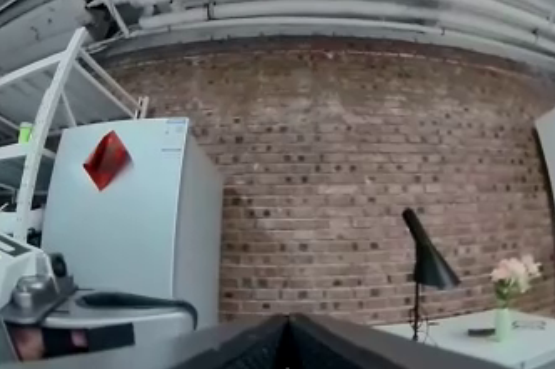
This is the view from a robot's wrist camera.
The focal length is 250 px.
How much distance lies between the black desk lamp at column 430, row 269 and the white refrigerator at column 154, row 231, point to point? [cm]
81.2
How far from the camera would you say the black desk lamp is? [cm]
68.9
